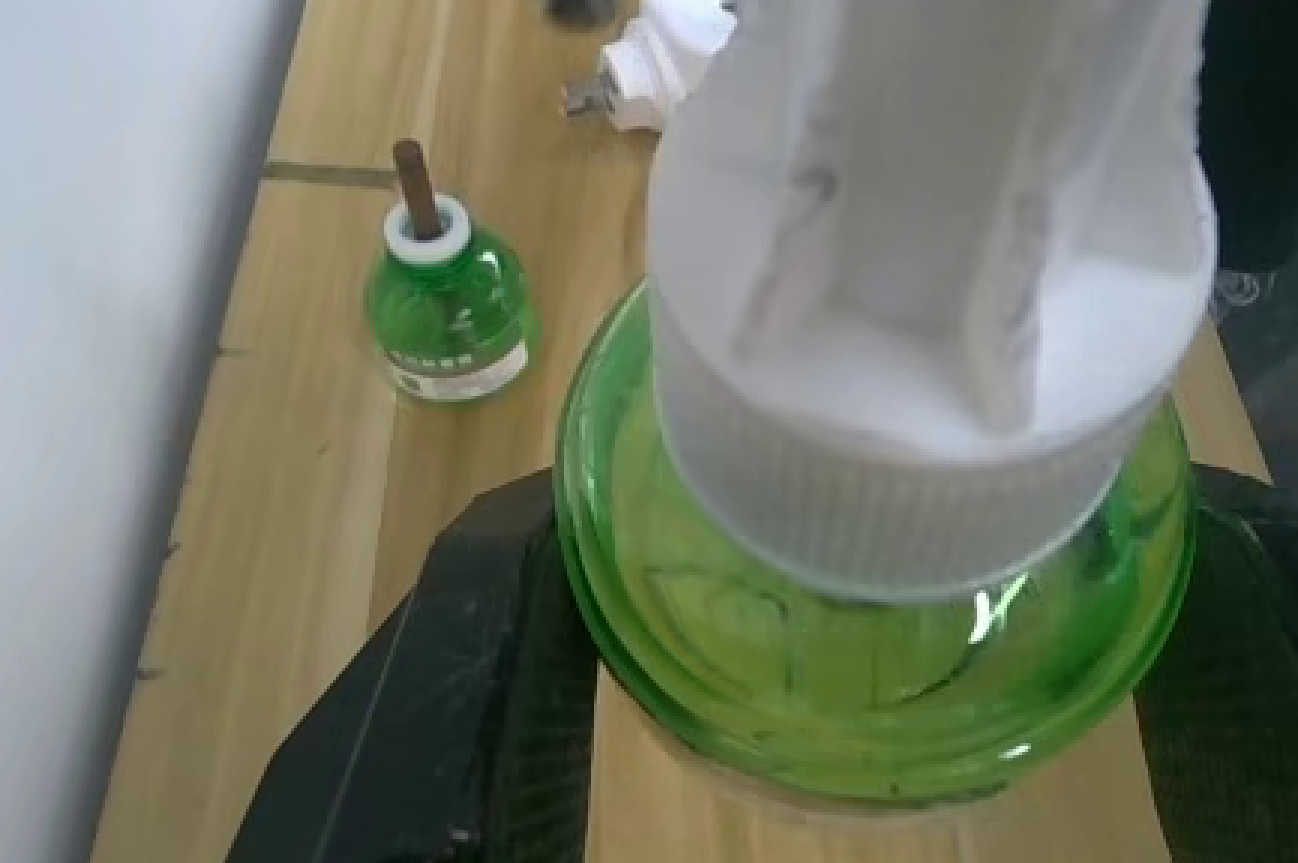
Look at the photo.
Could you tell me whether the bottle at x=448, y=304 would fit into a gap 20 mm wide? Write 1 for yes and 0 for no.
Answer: 0
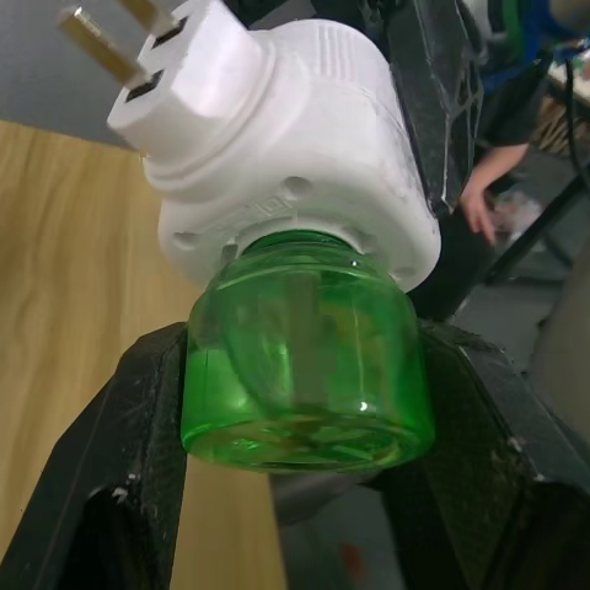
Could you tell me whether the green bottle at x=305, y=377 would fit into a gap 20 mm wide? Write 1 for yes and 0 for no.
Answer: 0
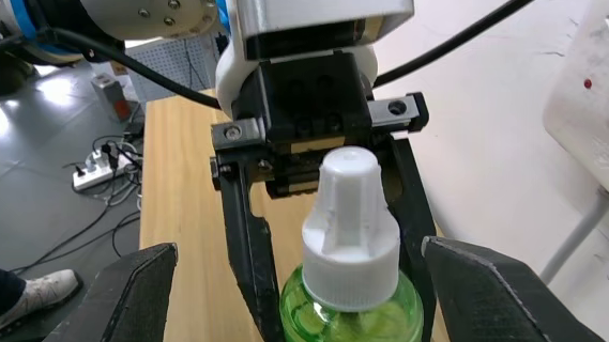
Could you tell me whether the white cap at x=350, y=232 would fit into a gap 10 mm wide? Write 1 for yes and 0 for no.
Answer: 0
